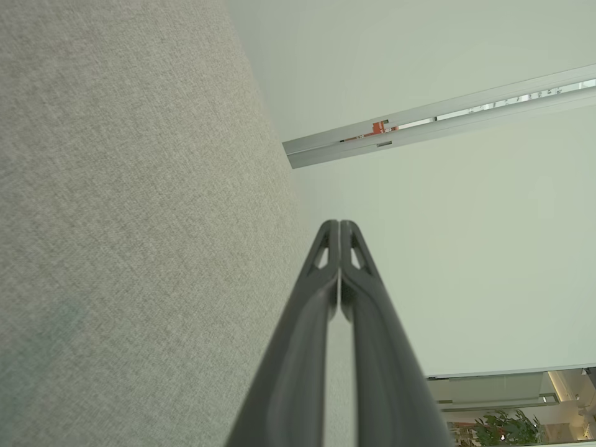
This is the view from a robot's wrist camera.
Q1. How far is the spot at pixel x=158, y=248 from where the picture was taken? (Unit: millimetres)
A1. 188 millimetres

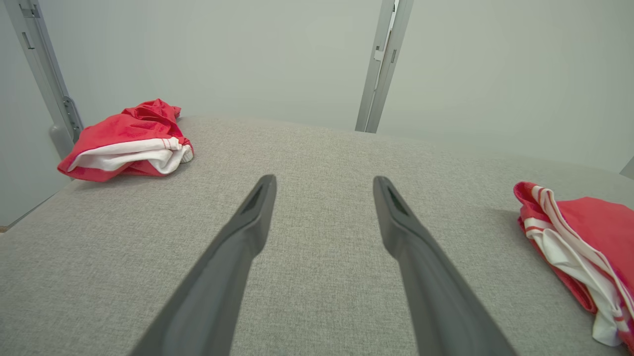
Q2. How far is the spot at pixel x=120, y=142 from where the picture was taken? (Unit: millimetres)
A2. 263 millimetres

